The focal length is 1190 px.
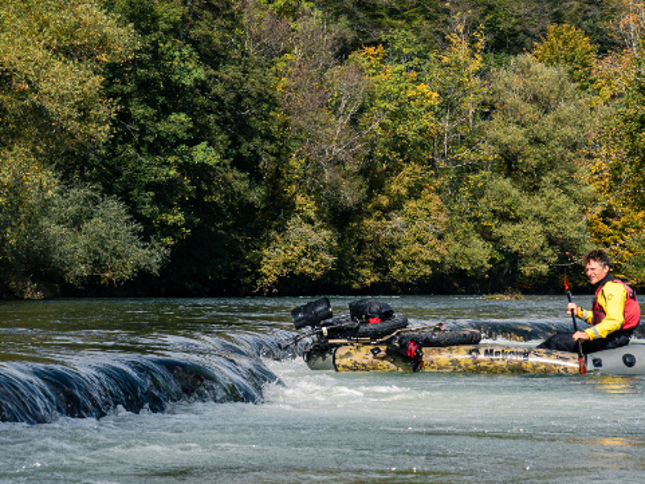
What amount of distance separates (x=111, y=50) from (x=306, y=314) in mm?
14992

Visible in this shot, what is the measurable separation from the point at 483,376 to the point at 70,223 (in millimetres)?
18557

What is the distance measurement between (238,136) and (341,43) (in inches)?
724

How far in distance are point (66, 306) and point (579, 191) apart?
3112cm

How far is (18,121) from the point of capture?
24327mm

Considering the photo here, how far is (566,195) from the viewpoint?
5196 cm

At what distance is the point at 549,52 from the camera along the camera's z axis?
62.3 m

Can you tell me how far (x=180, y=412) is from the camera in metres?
12.0

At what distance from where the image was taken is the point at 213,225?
3956cm

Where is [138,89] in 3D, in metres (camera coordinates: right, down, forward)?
(-5.64, -4.69, 36.29)

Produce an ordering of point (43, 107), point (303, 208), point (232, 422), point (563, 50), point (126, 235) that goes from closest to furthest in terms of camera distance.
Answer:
point (232, 422), point (43, 107), point (126, 235), point (303, 208), point (563, 50)

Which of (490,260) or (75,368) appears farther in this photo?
(490,260)

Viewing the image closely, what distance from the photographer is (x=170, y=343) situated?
51.5 feet

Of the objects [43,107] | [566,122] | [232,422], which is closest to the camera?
[232,422]

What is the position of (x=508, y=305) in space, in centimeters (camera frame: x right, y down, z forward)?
(529, 177, 3421)

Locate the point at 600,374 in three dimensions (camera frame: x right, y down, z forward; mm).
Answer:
(3376, 1604, 14733)

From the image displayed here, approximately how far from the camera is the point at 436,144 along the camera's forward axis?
169 feet

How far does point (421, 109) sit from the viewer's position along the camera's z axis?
163 ft

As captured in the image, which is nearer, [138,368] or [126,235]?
[138,368]

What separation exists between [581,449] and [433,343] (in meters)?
6.41

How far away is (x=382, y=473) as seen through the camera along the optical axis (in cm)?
822

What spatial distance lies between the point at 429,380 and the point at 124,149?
872 inches

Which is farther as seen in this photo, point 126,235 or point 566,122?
point 566,122
